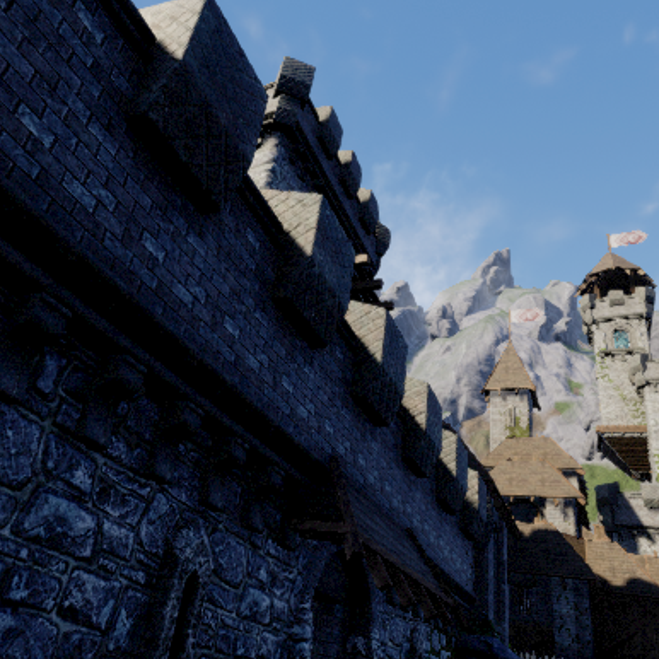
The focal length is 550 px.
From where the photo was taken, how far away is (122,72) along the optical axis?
5.18 m

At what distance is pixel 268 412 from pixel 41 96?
168 inches

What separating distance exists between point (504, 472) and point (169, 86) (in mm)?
39874

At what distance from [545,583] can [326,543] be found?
2562 centimetres

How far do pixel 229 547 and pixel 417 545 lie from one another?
6.29 metres

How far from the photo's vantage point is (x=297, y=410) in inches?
306

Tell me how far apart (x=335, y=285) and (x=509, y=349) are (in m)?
47.3

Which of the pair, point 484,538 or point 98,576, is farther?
point 484,538

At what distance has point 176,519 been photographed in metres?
5.69

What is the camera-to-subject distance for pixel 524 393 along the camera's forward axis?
4860 centimetres

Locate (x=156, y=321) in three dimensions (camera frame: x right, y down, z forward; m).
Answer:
(-1.70, -0.07, 5.13)

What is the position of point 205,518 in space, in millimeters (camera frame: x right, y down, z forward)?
(-1474, 2230, 6165)

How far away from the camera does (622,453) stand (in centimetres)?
5969

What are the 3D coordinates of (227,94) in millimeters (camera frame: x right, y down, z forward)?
(-1123, -2498, 5941)

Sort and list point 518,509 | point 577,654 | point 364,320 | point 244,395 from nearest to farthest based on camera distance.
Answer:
point 244,395, point 364,320, point 577,654, point 518,509

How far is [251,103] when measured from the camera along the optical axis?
6423 mm

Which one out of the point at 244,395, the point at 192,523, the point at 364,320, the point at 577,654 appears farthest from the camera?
the point at 577,654

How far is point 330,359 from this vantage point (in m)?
9.03

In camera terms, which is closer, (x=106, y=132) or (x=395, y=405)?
(x=106, y=132)

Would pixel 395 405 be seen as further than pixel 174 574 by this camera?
Yes

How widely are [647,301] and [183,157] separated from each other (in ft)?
232

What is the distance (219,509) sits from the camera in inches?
243

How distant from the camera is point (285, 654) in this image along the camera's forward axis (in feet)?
24.5
